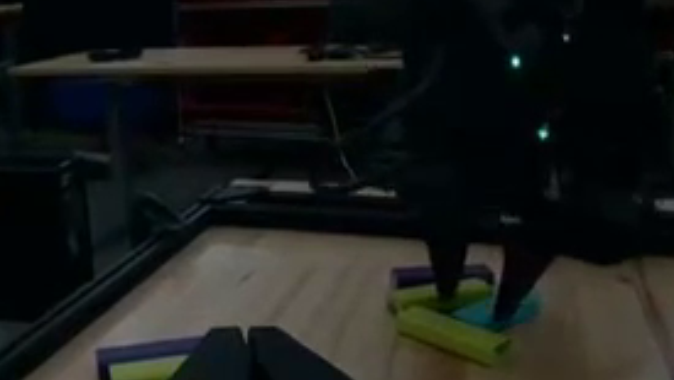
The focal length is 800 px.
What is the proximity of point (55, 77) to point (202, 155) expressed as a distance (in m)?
1.115

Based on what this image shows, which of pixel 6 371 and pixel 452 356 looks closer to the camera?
pixel 6 371

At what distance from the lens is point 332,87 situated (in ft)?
11.212

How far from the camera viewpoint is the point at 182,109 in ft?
12.979

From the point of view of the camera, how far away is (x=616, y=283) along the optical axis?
67.4cm

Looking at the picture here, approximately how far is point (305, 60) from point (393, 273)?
2467 mm

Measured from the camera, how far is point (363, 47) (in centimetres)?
310.2

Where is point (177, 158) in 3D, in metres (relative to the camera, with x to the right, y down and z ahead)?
(-0.839, -0.170, 4.124)

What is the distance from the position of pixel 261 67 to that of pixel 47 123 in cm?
156.1

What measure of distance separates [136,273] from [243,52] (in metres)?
2.774

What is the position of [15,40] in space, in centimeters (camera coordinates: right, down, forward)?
(-175.1, -82.9, 414.6)

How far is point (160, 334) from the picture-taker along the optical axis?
567mm

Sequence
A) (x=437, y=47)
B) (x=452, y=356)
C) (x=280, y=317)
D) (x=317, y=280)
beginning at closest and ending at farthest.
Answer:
(x=437, y=47) < (x=452, y=356) < (x=280, y=317) < (x=317, y=280)

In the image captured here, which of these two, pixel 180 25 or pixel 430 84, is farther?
pixel 180 25

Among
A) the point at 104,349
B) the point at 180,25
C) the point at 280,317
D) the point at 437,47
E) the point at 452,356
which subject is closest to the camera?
the point at 437,47

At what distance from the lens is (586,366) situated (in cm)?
53.6

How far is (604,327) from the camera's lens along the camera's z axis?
0.595m

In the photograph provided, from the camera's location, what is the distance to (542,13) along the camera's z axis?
48.2 cm

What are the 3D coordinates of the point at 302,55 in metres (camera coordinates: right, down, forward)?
(-0.141, -0.516, 3.107)

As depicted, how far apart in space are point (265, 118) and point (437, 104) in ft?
11.423

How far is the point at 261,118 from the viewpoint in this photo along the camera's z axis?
390.9 cm

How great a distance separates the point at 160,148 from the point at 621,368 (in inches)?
149.92

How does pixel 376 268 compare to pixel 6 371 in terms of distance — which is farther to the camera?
pixel 376 268
